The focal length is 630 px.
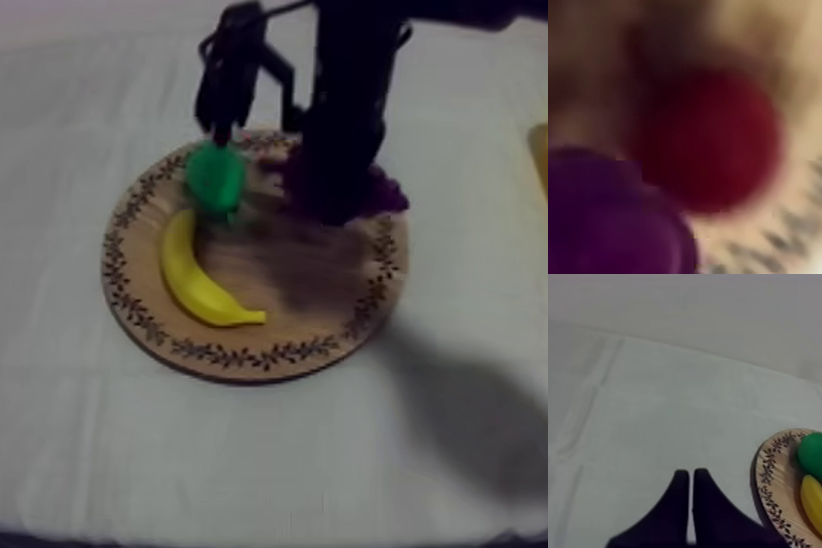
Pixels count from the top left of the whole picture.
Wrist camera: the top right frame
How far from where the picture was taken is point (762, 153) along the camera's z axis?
0.176 m

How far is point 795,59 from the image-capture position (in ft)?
0.687

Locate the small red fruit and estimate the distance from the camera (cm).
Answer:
[707, 138], 17.4 cm

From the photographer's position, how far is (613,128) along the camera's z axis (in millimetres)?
201

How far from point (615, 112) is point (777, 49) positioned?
0.058 metres

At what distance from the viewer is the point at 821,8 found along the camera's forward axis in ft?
0.677

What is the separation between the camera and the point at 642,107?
0.201 metres

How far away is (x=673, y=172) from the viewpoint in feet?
0.585

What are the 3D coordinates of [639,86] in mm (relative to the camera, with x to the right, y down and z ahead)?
(-14, -16, 199)

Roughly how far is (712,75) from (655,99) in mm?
30

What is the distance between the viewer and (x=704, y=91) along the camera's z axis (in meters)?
0.175

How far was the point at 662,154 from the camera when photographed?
179mm

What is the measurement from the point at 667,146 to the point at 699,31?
0.043 m

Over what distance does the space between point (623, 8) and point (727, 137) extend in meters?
0.052

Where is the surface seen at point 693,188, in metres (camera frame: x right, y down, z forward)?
(0.002, 0.015, 0.178)
